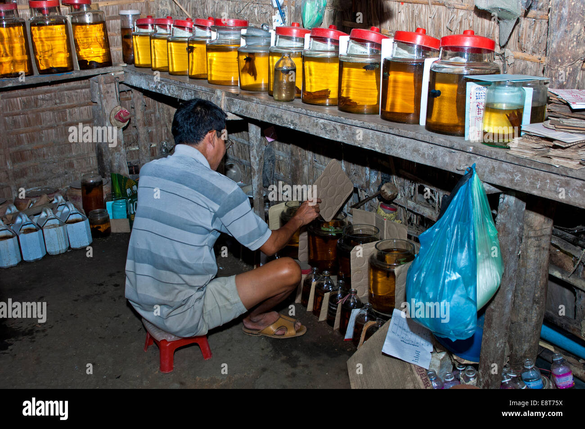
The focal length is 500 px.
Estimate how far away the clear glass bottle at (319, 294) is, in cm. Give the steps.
Edge pixels: (330, 273), (312, 310)
True size: about 28.1 cm
Size in pixels = sqrt((330 - 312)^2 + (310 - 273)^2) = 41 px
Depth = focal length * true size / size in pixels = 500 * 28.1 / 41 = 342.7 cm
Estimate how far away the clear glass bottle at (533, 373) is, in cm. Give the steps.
Edge pixels: (524, 360), (542, 388)
True size: about 16.9 cm
Size in pixels = sqrt((542 - 524)^2 + (388 - 360)^2) = 33 px
Depth = focal length * true size / size in pixels = 500 * 16.9 / 33 = 256.1 cm
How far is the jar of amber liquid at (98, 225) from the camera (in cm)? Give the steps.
Edge pixels: (99, 208), (99, 237)
True size: about 27.0 cm
Size in pixels = 237 - 208 = 29 px
Depth = focal length * true size / size in pixels = 500 * 27.0 / 29 = 465.5 cm
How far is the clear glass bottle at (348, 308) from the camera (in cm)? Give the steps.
Edge pixels: (357, 296), (339, 331)
True size: about 25.0 cm
Size in pixels = sqrt((357 - 339)^2 + (331 - 296)^2) = 39 px
Depth = focal length * true size / size in pixels = 500 * 25.0 / 39 = 320.5 cm
